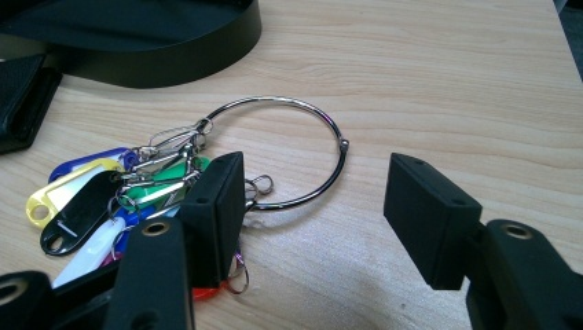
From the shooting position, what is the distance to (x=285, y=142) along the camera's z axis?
17.3cm

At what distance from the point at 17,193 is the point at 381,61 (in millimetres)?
244

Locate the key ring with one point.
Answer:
[289,147]

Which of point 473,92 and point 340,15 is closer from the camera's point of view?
point 473,92

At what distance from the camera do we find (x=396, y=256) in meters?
0.126

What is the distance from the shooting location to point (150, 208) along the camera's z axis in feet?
0.454

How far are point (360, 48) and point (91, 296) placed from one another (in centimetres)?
23.0

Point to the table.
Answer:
(446,83)

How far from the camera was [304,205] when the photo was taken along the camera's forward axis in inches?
5.73

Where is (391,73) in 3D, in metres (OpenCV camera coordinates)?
(0.071, -0.065, 0.209)

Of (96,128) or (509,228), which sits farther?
(96,128)

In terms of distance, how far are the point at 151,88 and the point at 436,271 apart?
8.52 inches

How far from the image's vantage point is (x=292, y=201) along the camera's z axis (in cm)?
13.6

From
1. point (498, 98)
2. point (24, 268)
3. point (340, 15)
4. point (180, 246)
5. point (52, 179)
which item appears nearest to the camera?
point (180, 246)

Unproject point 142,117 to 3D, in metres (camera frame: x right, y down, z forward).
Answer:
(-0.099, -0.032, 0.198)

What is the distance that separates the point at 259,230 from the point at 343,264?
0.133ft

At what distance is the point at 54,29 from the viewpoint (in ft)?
0.973

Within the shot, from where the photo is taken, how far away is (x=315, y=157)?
0.538 ft

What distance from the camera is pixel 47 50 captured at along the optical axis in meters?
0.223
